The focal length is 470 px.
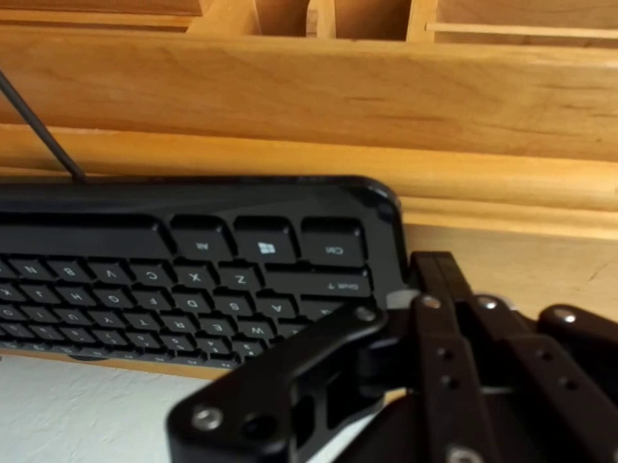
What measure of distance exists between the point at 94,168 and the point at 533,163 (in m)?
0.17

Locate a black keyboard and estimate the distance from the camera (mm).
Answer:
[120,296], 207 mm

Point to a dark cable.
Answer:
[11,96]

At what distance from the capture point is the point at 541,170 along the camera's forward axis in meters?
0.16

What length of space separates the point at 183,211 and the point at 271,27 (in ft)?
0.98

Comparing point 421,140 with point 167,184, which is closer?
point 167,184

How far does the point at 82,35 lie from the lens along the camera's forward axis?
20.1 centimetres

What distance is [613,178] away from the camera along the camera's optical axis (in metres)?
0.15

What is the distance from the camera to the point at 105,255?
185mm

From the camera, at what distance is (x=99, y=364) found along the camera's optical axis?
410mm

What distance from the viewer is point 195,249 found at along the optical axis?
0.17 meters

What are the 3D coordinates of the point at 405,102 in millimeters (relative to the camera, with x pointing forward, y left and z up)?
(187, -39, 52)

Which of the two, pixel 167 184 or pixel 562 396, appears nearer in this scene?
pixel 562 396

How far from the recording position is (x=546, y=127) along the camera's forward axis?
18.0cm

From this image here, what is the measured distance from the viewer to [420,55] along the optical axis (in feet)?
0.58

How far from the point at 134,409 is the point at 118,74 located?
29.5cm

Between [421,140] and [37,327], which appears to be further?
[37,327]

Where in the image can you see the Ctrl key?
(331, 243)

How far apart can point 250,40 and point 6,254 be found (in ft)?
0.43

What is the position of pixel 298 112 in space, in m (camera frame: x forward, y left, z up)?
(0.198, 0.004, 0.050)
